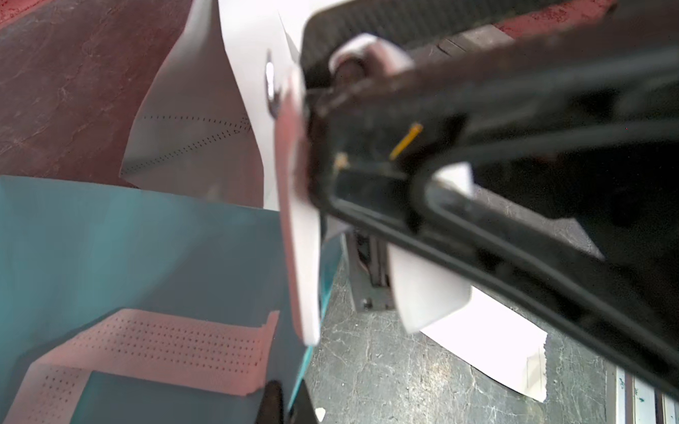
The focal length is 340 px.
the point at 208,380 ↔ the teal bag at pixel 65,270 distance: 8.8 centimetres
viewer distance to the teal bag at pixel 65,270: 14.4 centimetres
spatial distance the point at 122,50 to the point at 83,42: 4.2 centimetres
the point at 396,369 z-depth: 30.7 centimetres
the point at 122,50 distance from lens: 35.4 centimetres
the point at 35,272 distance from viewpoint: 14.2 centimetres
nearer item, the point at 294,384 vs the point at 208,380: the point at 294,384
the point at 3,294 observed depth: 13.6 centimetres
